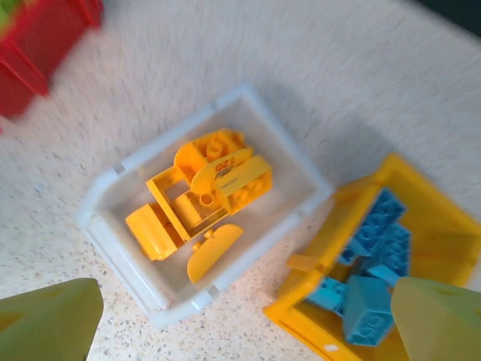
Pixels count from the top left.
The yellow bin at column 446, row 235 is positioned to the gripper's right.
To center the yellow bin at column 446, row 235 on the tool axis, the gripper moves 7.9 in right and 4.0 in down.
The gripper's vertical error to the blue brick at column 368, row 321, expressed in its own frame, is 5.7 in down.
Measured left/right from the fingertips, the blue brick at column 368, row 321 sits 4.2 in right.
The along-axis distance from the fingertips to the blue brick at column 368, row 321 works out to 4.1 in.
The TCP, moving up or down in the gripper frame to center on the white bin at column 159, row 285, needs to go 4.3 in down.
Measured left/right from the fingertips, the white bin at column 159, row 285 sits 2.7 in left.
